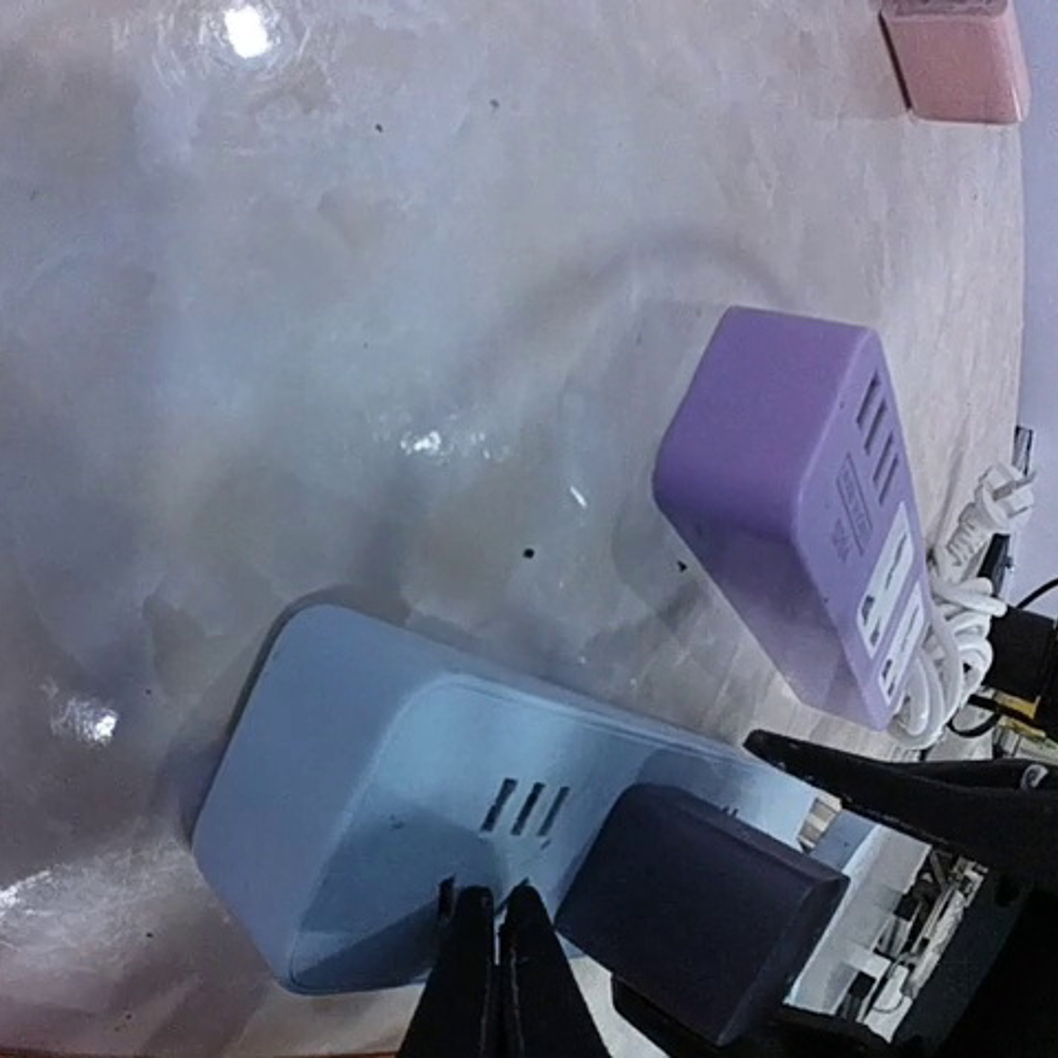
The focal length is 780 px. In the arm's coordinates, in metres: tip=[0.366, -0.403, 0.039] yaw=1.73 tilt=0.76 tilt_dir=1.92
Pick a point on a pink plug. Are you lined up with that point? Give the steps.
Pink plug: pixel (957, 49)
Going straight down, the gripper lands at: (363, 814)
Gap right in the image ≈ 0.202 m
Gap up in the image ≈ 0.158 m
Image right, in the arm's axes = (cos(yaw), sin(yaw)) = (cos(1.73), sin(1.73)) = (-0.159, 0.987)
Image up, in the arm's axes = (-sin(yaw), cos(yaw)) = (-0.987, -0.159)
Move = gap right × image right + gap up × image up = 0.202 × (-0.159, 0.987) + 0.158 × (-0.987, -0.159) = (-0.188, 0.174) m
New position = tip + move = (0.366, -0.403) + (-0.188, 0.174) = (0.178, -0.229) m
Distance to move = √((-0.188)² + 0.174²) = 0.256 m
Lined up (within 0.02 m)? 0.256 ≥ 0.02, so no
